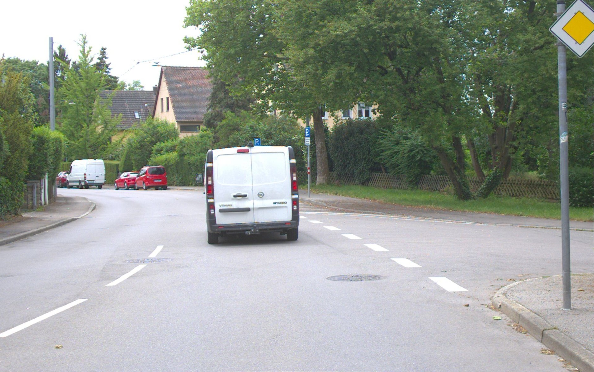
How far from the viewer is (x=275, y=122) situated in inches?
2579

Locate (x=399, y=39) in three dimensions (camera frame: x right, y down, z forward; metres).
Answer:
(3.37, -4.58, 34.29)

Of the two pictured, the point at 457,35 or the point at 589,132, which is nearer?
the point at 457,35

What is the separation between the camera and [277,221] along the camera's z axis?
20.3m

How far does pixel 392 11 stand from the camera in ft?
112

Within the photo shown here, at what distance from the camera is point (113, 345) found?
30.5 feet

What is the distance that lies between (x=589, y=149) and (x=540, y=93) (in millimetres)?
5062

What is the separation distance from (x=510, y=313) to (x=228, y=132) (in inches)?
2331

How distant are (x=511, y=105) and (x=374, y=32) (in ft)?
37.0

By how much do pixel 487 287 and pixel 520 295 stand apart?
3.93ft

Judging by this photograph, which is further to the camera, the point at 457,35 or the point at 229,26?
the point at 229,26

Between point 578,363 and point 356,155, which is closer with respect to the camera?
point 578,363

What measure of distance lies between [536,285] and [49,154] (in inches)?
1202

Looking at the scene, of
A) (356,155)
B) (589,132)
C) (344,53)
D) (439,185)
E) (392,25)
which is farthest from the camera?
(356,155)

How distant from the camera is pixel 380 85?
1405 inches

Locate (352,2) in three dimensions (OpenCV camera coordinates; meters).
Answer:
(1.97, -6.07, 36.19)

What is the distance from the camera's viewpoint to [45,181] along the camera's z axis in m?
40.6

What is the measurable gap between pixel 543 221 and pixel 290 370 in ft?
76.6

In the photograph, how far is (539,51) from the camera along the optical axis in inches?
1483

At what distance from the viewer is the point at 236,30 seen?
51440 mm

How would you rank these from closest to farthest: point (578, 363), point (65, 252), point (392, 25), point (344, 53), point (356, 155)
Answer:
point (578, 363), point (65, 252), point (392, 25), point (344, 53), point (356, 155)

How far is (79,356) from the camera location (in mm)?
8719

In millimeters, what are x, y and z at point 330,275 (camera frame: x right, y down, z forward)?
(511, 1323, 15170)
